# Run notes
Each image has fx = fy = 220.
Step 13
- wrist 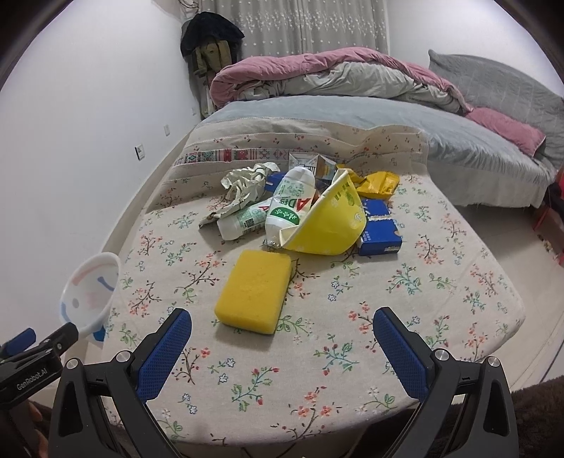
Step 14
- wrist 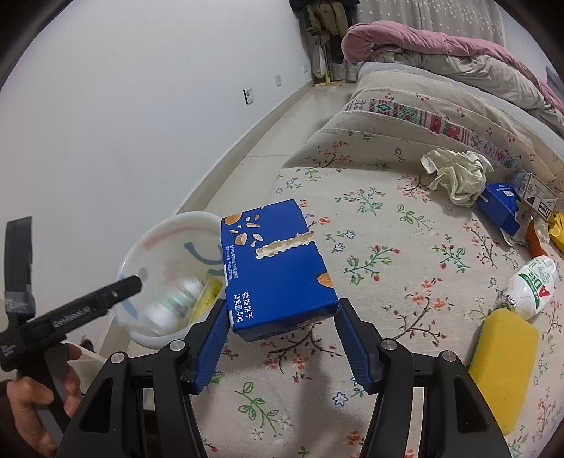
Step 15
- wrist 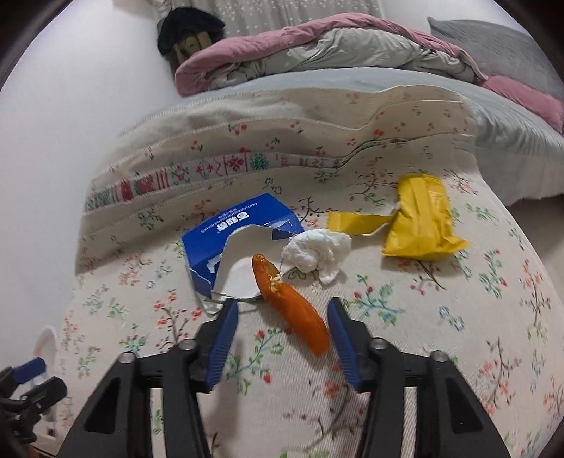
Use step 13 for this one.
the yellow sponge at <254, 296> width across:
0.062 meters
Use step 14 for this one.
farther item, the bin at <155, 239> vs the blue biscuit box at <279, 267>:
the bin
